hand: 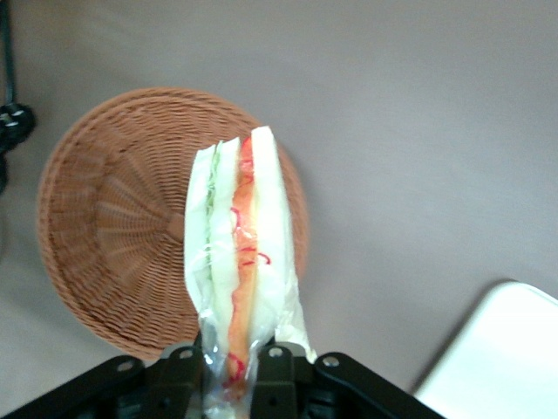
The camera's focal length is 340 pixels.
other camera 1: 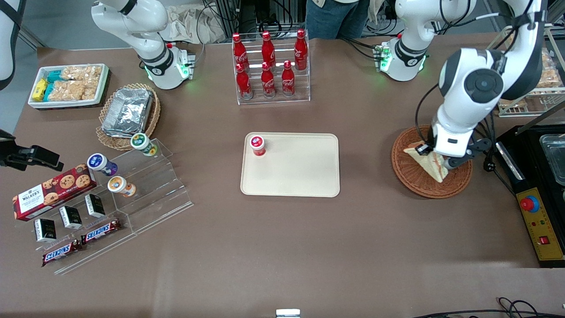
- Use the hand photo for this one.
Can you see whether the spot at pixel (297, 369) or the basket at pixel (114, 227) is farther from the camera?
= basket at pixel (114, 227)
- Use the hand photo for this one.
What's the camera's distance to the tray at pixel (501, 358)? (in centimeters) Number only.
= 38.6
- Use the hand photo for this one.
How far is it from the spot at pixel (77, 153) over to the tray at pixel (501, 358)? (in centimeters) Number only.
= 52.6
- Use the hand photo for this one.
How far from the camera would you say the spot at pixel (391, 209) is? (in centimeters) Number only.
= 38.2
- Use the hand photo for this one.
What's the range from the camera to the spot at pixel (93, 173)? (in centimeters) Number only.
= 38.5
